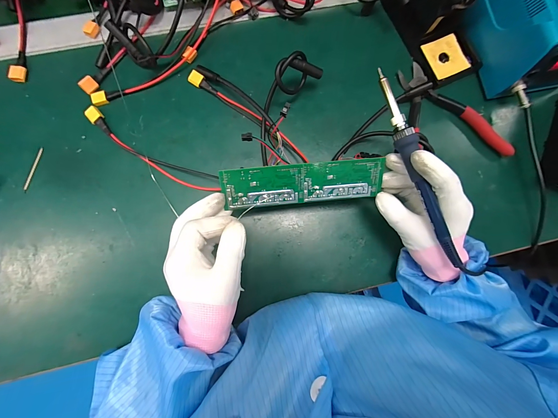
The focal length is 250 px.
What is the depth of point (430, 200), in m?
0.243
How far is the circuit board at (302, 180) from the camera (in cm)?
27.4
